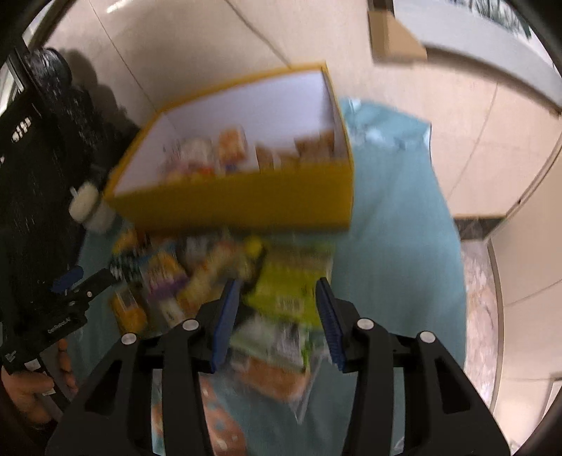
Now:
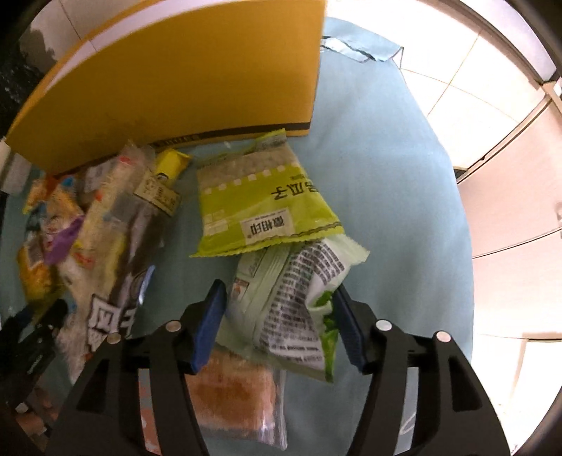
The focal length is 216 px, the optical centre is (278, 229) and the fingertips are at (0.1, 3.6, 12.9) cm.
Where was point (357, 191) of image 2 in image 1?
[379, 278]
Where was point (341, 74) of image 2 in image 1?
[377, 170]
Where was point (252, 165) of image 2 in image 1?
[301, 263]
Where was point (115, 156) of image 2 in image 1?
[210, 236]
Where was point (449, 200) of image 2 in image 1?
[451, 279]
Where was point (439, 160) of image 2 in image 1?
[447, 246]
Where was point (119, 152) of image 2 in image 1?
[213, 232]
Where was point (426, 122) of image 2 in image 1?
[444, 204]
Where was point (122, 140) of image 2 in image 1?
[215, 224]
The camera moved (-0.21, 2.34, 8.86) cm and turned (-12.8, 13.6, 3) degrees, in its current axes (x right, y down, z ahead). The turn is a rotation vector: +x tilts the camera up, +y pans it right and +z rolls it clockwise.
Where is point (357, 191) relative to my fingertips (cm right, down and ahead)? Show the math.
Match in image 1: (379, 278)
Lens distortion: too large to triangulate
Depth ≈ 15.6 cm
Right of the camera ≈ 6.0 cm
Down from the camera ≈ -2.9 cm
Offset = (right, down, depth) - fingertips = (6.0, -2.9, 15.6) - (0.1, 3.6, 12.9) = (5.9, -6.5, 2.7) cm
Would the fingertips close on that exact spot? no
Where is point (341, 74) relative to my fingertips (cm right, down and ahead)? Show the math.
Match in image 1: (377, 170)
Lens distortion: too large to triangulate
Depth ≈ 19.5 cm
Right of the camera ≈ 7.3 cm
Down from the camera ≈ -17.9 cm
Offset = (right, down, depth) - fingertips = (7.3, -17.9, 19.5) - (0.1, 3.6, 12.9) = (7.2, -21.5, 6.6) cm
Would the fingertips close on that exact spot? no
